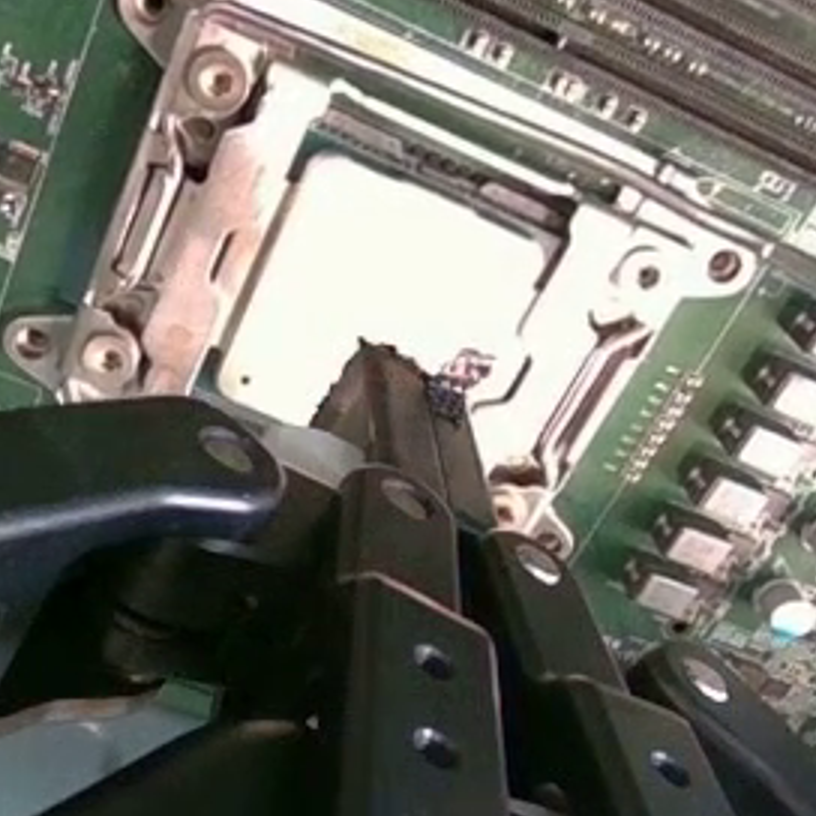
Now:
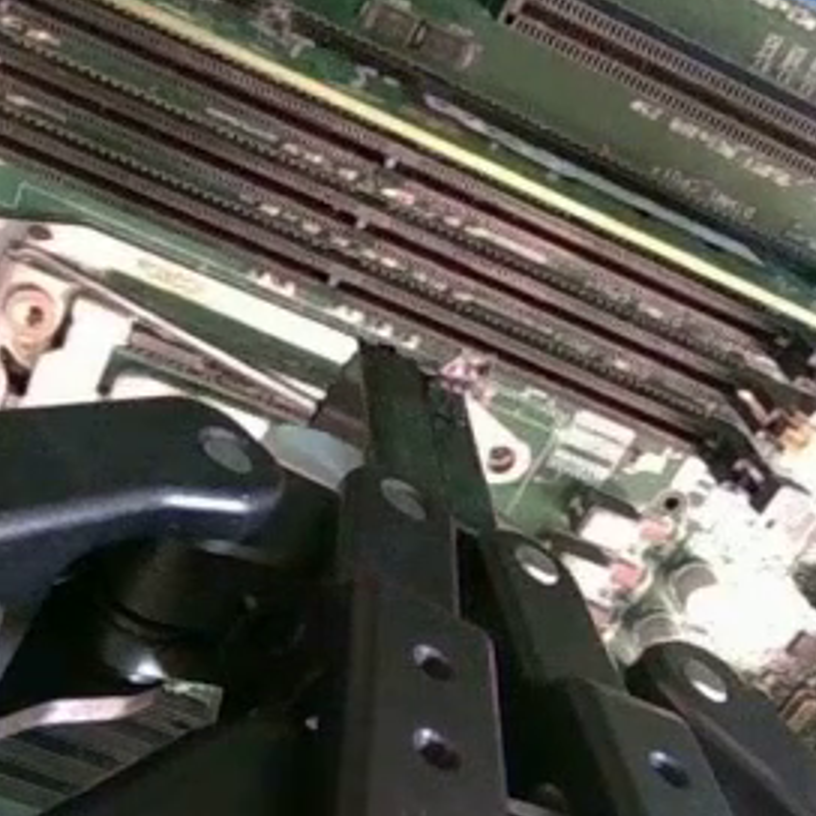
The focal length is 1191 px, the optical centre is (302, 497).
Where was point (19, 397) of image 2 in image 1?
[196, 185]
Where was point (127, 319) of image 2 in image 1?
[327, 88]
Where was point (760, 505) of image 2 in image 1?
out of view
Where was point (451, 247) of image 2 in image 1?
[696, 1]
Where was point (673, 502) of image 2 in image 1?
out of view
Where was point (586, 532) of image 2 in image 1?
out of view
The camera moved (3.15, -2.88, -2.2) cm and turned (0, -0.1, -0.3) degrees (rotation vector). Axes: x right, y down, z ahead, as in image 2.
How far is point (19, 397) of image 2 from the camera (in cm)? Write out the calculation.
In image 1: (196, 185)
Lens distortion: small
Without the rotation = (196, 185) rotated by (0, 0.1, 0.3) degrees = (200, 185)
Shift in y = 185 - 397 = -212 px
Pixels from centre = 185 - 497 = -312 px
Depth = (focal length * move down - pixels from centre * move ahead) / shift = (1191 * (-2.88) - (-312) * (-2.2)) / (-212) = (-3430.08 - 686.4) / (-212) = -4116.48 / (-212) = 19.4 cm
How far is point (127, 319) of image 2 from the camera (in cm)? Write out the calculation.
In image 1: (327, 88)
Lens distortion: small
Without the rotation = (327, 88) rotated by (0, 0.1, 0.3) degrees = (331, 88)
Shift in y = 88 - 319 = -231 px
Pixels from centre = 88 - 497 = -409 px
Depth = (focal length * move down - pixels from centre * move ahead) / shift = (1191 * (-2.88) - (-409) * (-2.2)) / (-231) = (-3430.08 - 899.8) / (-231) = -4329.88 / (-231) = 18.7 cm
